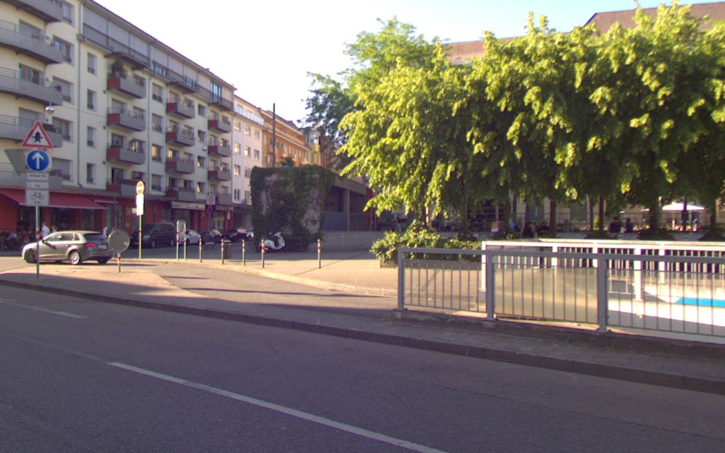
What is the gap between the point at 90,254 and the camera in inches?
886

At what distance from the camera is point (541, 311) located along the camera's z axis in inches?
315

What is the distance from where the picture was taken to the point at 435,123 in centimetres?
1899

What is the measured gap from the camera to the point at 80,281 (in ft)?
46.2

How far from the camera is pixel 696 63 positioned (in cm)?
1727

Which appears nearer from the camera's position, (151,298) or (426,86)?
(151,298)

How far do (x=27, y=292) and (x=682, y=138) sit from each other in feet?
55.7

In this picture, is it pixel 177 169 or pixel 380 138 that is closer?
pixel 380 138

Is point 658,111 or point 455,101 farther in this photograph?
point 455,101

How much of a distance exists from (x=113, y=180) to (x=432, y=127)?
38.8 meters

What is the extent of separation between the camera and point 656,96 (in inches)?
673

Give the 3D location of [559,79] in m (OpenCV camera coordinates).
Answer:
(5.90, -4.36, 18.82)

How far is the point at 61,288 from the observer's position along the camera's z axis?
1280 centimetres

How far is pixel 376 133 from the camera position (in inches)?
783

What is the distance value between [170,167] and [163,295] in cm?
4598

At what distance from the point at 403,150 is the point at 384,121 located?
3.68 feet

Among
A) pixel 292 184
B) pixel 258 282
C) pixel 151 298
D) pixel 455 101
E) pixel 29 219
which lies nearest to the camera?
pixel 151 298

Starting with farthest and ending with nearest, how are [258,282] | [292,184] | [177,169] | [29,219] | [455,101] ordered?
[177,169]
[29,219]
[292,184]
[455,101]
[258,282]

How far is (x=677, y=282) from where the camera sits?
46.2 ft

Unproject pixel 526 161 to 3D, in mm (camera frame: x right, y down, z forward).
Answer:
(4736, -1870, 18043)

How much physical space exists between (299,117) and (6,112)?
18517 millimetres

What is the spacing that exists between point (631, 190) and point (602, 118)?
265 centimetres

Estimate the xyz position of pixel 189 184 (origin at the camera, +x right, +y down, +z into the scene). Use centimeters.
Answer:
(-1856, -435, 6099)
